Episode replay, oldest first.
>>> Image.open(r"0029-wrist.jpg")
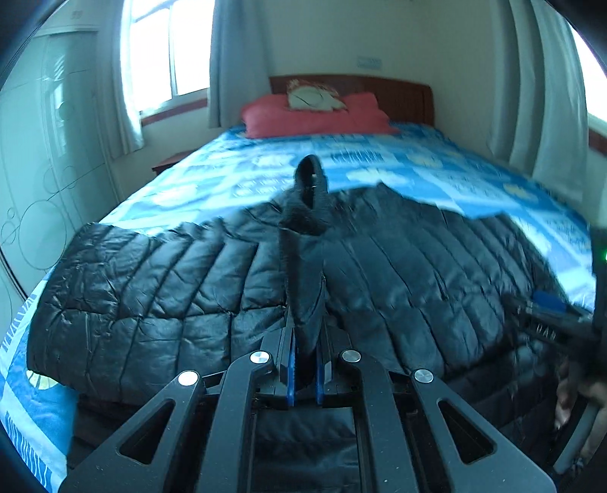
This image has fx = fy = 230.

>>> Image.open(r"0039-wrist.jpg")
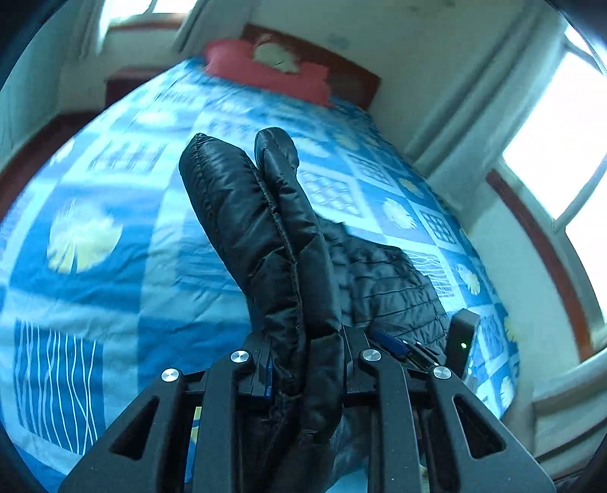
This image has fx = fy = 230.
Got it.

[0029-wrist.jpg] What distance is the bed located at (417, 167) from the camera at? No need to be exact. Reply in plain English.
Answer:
Depth: 58 centimetres.
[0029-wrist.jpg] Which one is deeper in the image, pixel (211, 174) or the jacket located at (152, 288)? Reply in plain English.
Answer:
Pixel (211, 174) is deeper.
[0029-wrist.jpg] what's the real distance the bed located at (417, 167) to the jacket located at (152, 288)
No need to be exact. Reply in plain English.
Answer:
That's roughly 67 centimetres.
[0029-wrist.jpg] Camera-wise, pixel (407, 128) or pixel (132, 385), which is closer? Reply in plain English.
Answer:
Should be pixel (132, 385).
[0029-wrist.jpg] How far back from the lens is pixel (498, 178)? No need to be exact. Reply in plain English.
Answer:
Somewhere near 57 centimetres.
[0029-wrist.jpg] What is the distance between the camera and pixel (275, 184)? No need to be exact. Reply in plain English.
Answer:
About 49 centimetres.
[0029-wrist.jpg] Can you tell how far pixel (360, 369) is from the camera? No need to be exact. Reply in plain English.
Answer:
Estimated at 7 centimetres.
